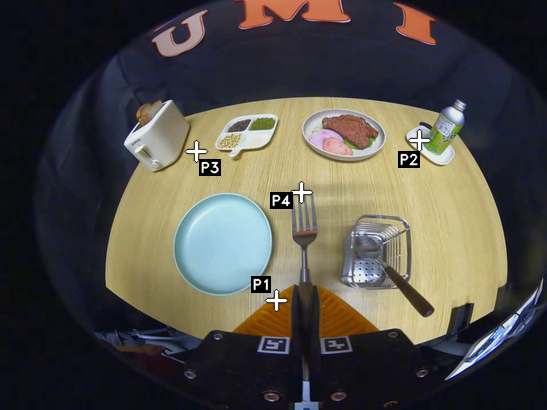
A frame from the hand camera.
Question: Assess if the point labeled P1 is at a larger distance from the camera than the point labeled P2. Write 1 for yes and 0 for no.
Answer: 0

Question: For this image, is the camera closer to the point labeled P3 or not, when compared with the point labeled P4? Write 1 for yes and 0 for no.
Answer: 0

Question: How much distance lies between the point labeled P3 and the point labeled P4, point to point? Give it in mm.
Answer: Roughly 347 mm

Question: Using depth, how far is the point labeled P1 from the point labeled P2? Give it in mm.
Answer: Roughly 507 mm

